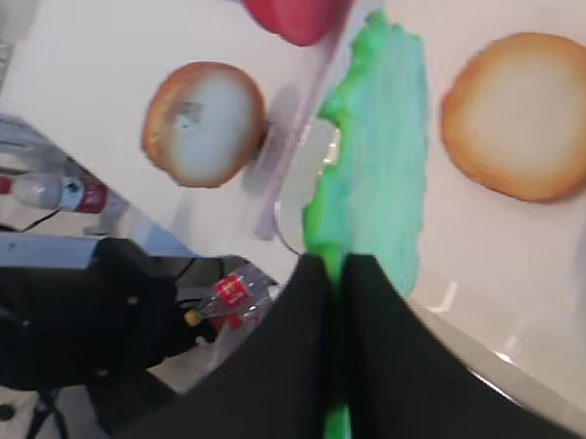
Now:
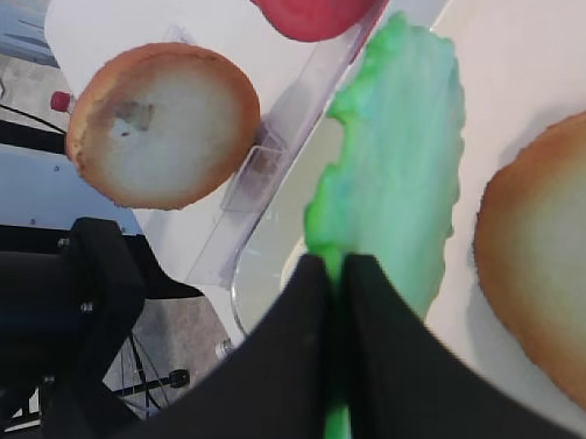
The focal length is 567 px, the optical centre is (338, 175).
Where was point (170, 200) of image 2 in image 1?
[212, 179]
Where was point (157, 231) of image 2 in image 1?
[182, 226]
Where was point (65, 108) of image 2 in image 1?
[8, 189]
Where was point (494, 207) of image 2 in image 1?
[448, 114]
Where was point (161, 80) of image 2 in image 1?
[205, 86]
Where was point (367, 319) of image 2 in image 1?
on the gripper
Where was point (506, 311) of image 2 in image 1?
[468, 168]
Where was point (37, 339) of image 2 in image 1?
[95, 334]
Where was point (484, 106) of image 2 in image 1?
[425, 65]
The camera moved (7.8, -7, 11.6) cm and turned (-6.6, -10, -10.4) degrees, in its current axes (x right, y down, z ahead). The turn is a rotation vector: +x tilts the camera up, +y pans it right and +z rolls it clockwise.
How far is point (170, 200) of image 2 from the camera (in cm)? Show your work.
Match in image 1: (212, 179)
Lens distortion: small
Without the rotation = (212, 179) rotated by (6.6, 10, 10.4) degrees = (319, 101)
Parallax in x = 319 - 170 = 149 px
Pixels from centre = 319 - 338 = -19 px
Depth = (focal length × move right - pixels from centre × move ahead) / parallax = (567 × 7.8 - (-19) × 11.6) / 149 = (4422.6 - (-220.4)) / 149 = 4643 / 149 = 31.2 cm
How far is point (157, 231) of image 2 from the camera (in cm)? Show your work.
Match in image 1: (182, 226)
Lens distortion: small
Without the rotation = (182, 226) rotated by (6.6, 10, 10.4) degrees = (284, 141)
Parallax in x = 284 - 157 = 127 px
Pixels from centre = 284 - 338 = -54 px
Depth = (focal length × move right - pixels from centre × move ahead) / parallax = (567 × 7.8 - (-54) × 11.6) / 127 = (4422.6 - (-626.4)) / 127 = 5049 / 127 = 39.8 cm
